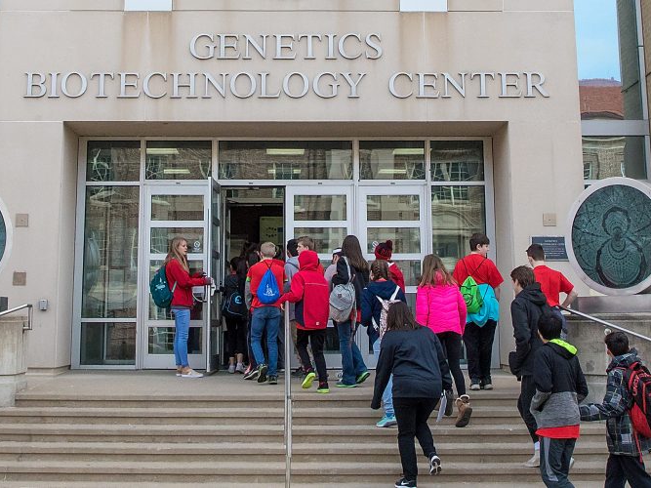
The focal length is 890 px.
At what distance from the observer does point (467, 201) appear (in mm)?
12843

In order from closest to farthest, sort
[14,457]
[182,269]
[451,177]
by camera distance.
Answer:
[14,457] → [182,269] → [451,177]

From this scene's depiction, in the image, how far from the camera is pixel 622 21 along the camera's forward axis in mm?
13195

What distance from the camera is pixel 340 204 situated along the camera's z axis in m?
12.7

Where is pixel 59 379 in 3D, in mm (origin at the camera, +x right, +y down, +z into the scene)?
(-3292, 1669, 10822)

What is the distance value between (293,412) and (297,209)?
4599 millimetres

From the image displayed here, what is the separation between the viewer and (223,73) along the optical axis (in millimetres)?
12042

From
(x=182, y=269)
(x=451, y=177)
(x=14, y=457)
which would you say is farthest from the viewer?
(x=451, y=177)

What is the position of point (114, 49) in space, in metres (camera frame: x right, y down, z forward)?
(-2.89, -2.66, 12.01)

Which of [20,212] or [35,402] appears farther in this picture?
[20,212]

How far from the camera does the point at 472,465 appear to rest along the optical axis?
7847 mm

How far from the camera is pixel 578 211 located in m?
9.72

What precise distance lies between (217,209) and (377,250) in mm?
3728

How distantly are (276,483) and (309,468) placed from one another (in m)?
0.31

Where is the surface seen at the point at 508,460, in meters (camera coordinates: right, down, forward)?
(1.64, 1.95, 8.06)

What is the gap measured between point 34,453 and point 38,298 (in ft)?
12.7

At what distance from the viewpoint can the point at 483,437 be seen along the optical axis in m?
8.41

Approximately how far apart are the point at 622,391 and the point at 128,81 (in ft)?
26.9

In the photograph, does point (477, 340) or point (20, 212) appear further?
point (20, 212)

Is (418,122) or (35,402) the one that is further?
(418,122)

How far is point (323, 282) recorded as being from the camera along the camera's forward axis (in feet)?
30.7

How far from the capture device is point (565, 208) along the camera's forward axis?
11.9 metres

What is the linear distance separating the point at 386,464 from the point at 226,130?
243 inches
